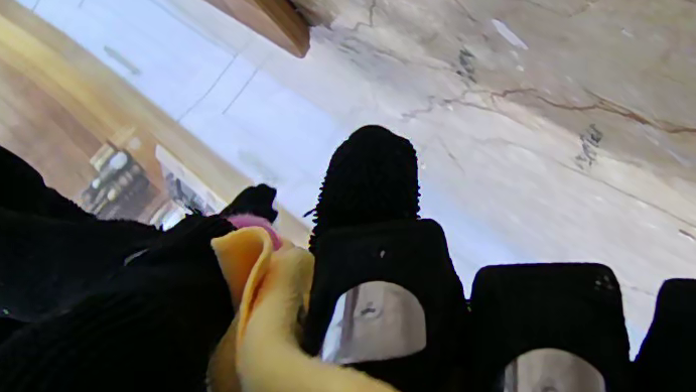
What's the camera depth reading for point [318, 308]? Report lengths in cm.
About 7.9 centimetres from the camera.
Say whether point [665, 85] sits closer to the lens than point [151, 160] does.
Yes
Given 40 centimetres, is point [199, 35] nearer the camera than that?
No
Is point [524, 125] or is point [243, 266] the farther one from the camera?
It would be point [524, 125].
